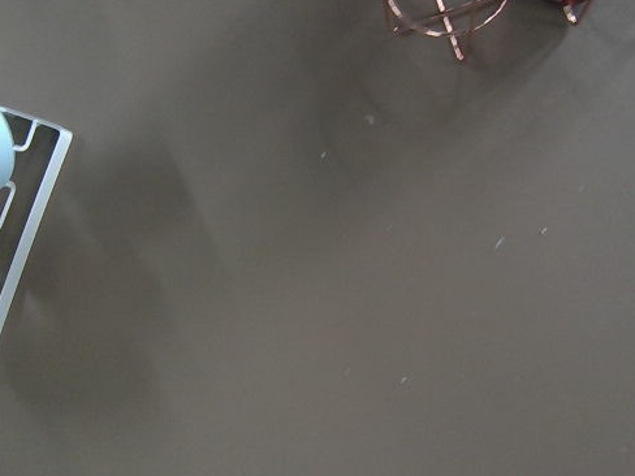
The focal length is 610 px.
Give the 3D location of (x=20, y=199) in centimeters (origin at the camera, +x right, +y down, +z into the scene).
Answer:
(-24.0, -3.1, 50.3)

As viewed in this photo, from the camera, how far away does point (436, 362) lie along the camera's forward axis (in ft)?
1.449

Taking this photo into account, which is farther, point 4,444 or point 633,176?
point 4,444

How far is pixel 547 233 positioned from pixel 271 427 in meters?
0.251

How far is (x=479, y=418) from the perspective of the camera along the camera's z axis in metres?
0.433

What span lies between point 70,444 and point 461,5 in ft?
1.503

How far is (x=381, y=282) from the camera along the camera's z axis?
17.86 inches

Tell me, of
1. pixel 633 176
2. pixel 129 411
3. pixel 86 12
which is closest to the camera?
pixel 633 176

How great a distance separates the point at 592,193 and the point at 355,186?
0.176 m

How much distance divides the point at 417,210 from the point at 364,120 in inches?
3.21

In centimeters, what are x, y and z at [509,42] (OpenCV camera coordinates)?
(14.8, -15.2, 46.1)

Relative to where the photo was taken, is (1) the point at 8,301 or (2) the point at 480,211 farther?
(1) the point at 8,301

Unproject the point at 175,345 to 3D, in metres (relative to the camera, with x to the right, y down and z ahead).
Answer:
(-0.110, 0.083, 0.475)

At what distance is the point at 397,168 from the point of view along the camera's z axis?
0.460 m

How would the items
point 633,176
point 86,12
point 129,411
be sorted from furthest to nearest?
point 86,12 > point 129,411 > point 633,176

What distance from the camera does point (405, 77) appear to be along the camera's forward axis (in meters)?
0.471

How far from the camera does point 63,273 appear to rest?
49.7cm

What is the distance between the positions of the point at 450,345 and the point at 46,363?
316mm

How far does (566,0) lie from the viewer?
0.456 metres

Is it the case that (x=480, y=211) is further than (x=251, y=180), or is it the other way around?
(x=251, y=180)

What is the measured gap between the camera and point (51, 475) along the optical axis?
0.479 m

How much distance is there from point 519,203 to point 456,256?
2.44 inches

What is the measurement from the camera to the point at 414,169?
0.458m
